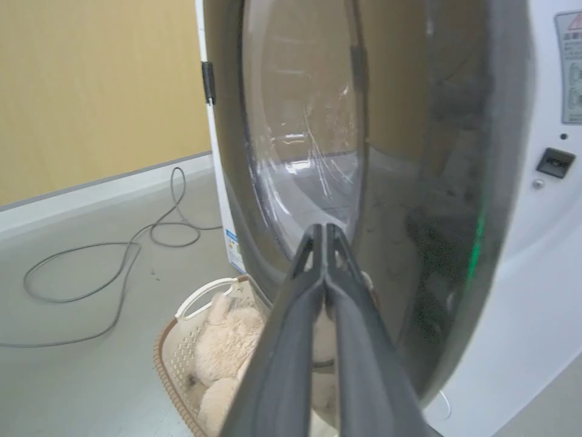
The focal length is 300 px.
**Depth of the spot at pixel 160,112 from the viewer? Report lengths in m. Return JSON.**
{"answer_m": 1.058}

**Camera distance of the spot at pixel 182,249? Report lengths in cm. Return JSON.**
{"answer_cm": 87.7}

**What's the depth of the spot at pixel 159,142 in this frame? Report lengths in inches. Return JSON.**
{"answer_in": 43.3}

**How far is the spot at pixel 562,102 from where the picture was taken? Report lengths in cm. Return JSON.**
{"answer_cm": 21.7}

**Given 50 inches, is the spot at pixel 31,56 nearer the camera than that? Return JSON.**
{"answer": true}

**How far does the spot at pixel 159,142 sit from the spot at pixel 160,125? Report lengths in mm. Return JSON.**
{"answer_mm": 58}

